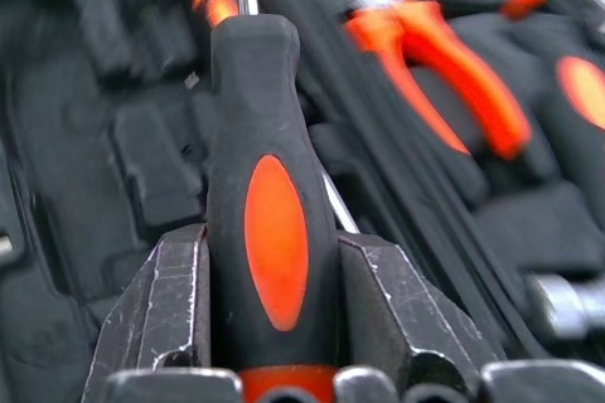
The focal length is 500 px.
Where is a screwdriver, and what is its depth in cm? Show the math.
Location: (271, 233)
Edges: (212, 170), (320, 168)
Apparent size = sqrt((320 - 212)**2 + (170 - 168)**2) = 108 px
Real size ~ 1.9 cm
Distance from the camera = focal length * real size / apparent size = 500 * 1.9 / 108 = 8.8 cm
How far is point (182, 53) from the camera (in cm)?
20.9
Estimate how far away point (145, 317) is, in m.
0.063
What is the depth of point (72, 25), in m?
0.216
